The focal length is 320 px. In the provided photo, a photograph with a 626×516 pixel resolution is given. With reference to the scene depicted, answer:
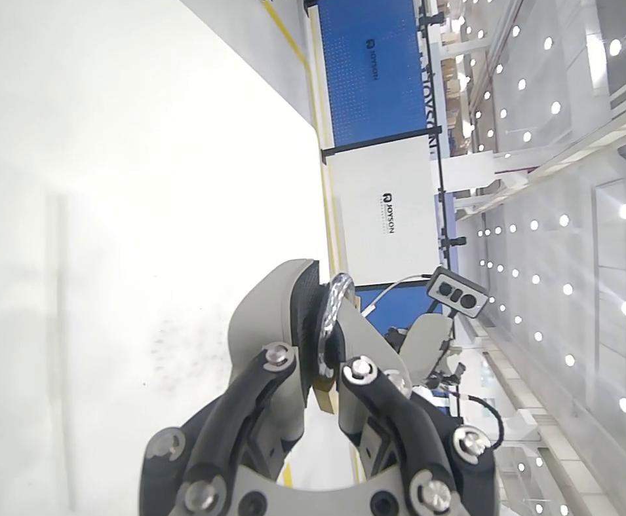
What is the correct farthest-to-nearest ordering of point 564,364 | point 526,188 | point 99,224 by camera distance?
point 526,188 > point 564,364 > point 99,224

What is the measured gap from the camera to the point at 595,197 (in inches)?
168.76

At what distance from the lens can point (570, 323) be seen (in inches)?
188.35

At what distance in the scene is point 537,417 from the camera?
493.7 centimetres

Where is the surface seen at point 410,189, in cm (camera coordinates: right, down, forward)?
(95.3, -67.0, 310.9)

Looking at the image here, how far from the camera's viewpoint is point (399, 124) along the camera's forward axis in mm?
3105

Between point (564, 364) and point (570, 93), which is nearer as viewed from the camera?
point (570, 93)

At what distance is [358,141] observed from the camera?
127.46 inches

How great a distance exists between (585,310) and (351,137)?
178.19 inches

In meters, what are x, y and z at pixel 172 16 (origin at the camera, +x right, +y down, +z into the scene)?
(-0.133, -0.228, 0.310)

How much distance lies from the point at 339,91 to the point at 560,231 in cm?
433.5

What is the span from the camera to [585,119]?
4151 mm

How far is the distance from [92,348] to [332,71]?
141.71 inches

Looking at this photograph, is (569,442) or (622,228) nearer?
(622,228)

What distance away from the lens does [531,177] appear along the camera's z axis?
5.170m

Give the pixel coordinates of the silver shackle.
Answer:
(332, 312)

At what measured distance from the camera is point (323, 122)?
3312 millimetres

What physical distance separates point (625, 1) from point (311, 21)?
3820 mm
